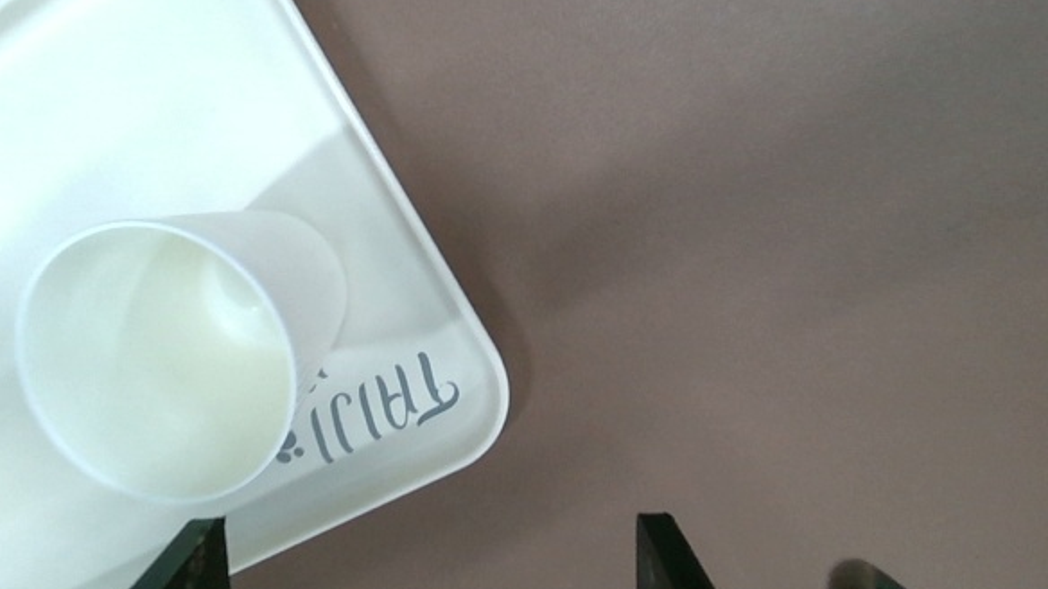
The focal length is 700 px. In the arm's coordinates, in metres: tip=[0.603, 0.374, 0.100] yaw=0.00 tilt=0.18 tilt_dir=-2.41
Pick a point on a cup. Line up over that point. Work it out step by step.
Cup: pixel (144, 374)
Where the gripper would land: (480, 375)
Error right in the picture ≈ -0.103 m
Error up in the picture ≈ 0.014 m
Picture right, in the arm's axes = (cos(yaw), sin(yaw)) = (cos(0.00), sin(0.00)) = (1.000, 0.000)
Picture up, in the arm's axes = (-sin(yaw), cos(yaw)) = (0.000, 1.000)
Move = error right × picture right + error up × picture up = -0.103 × (1.000, 0.000) + 0.014 × (0.000, 1.000) = (-0.103, 0.014) m
Target = tip + move = (0.603, 0.374) + (-0.103, 0.014) = (0.500, 0.388) m
Length of the move = √((-0.103)² + 0.014²) = 0.104 m
Lined up before moving (within 0.02 m)? 0.104 ≥ 0.02, so no
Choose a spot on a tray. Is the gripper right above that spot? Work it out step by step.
Tray: pixel (148, 78)
Where the gripper would land: (480, 375)
Error right in the picture ≈ -0.116 m
Error up in the picture ≈ 0.108 m
Picture right, in the arm's axes = (cos(yaw), sin(yaw)) = (cos(0.00), sin(0.00)) = (1.000, 0.000)
Picture up, in the arm's axes = (-sin(yaw), cos(yaw)) = (0.000, 1.000)
Move = error right × picture right + error up × picture up = -0.116 × (1.000, 0.000) + 0.108 × (0.000, 1.000) = (-0.116, 0.108) m
Target = tip + move = (0.603, 0.374) + (-0.116, 0.108) = (0.487, 0.482) m
Length of the move = √((-0.116)² + 0.108²) = 0.158 m
Lined up (within 0.02 m)? 0.158 ≥ 0.02, so no
